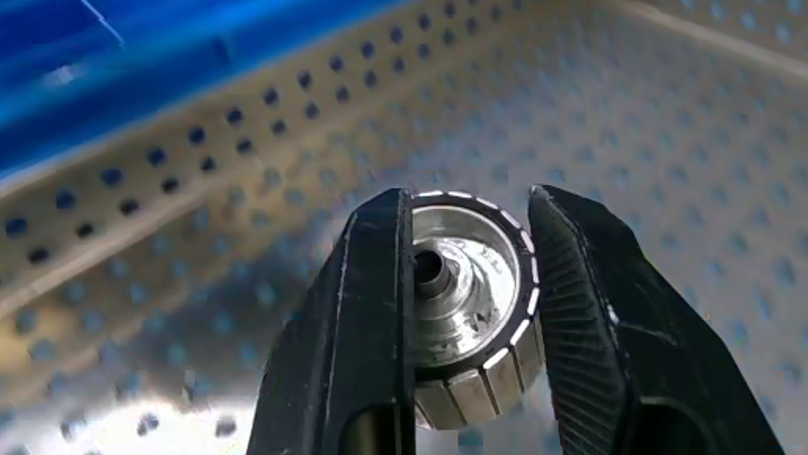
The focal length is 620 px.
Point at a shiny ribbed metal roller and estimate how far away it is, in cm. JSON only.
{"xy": [479, 352], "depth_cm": 8.7}
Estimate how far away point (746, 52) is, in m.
0.25
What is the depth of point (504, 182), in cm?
21.3
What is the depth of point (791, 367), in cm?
15.6
